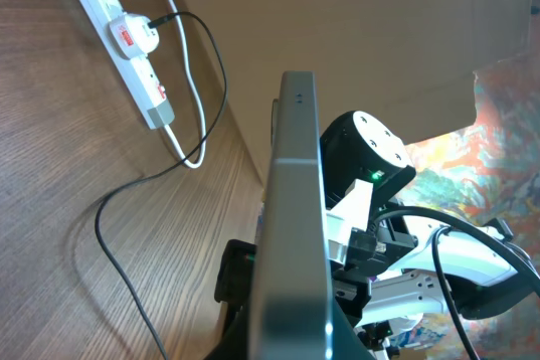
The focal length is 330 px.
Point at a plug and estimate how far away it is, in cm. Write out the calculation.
Position in the image: (135, 36)
Edges: (118, 43), (149, 26)
Size in the image = sqrt((149 - 118)**2 + (43 - 26)**2) = 35 px
True size ~ 4.6 cm
Depth = focal length * true size / size in the image = 330 * 4.6 / 35 = 43.4 cm
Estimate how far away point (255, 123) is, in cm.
92.4
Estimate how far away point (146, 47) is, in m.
0.424
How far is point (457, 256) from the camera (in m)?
0.355
